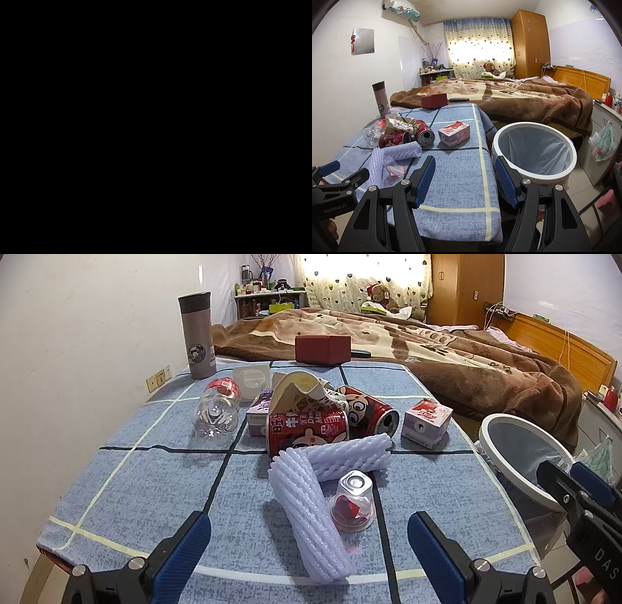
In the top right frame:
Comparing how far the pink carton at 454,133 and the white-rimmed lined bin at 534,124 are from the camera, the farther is the white-rimmed lined bin.
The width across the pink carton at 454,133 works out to 8.4 cm.
